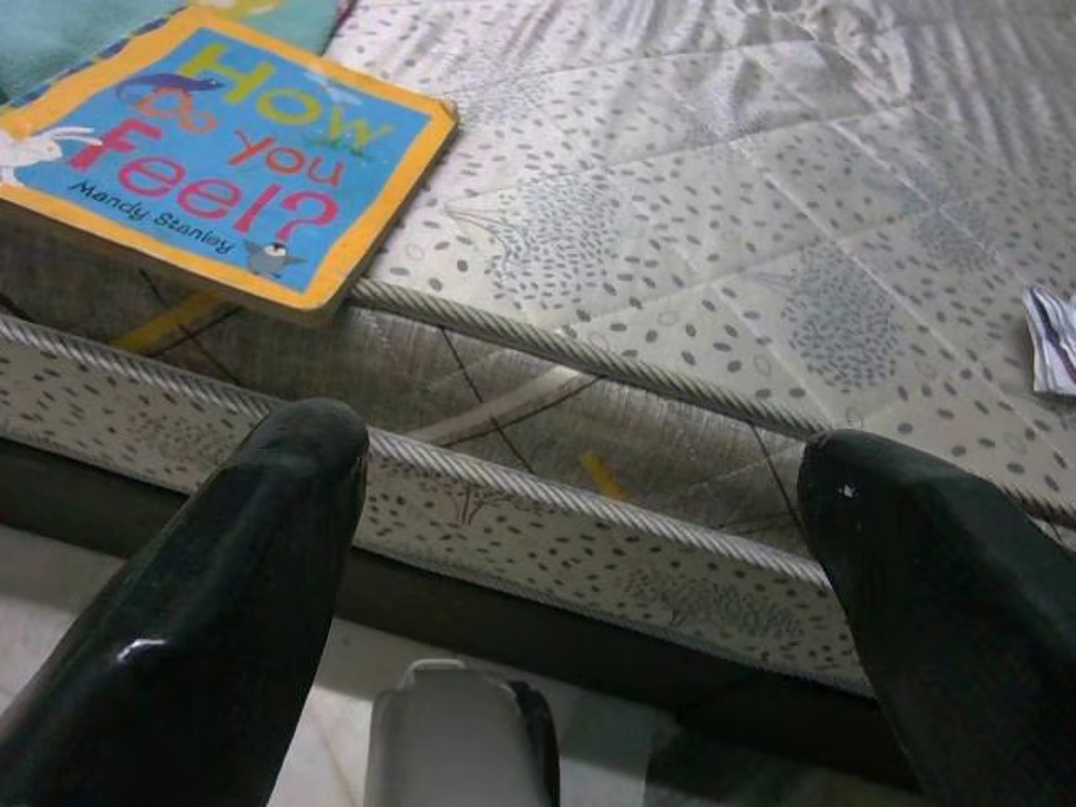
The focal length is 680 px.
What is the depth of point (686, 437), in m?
0.31
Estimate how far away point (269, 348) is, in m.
0.31
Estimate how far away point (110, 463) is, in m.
0.42
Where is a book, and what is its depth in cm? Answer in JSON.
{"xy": [210, 155], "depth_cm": 31.1}
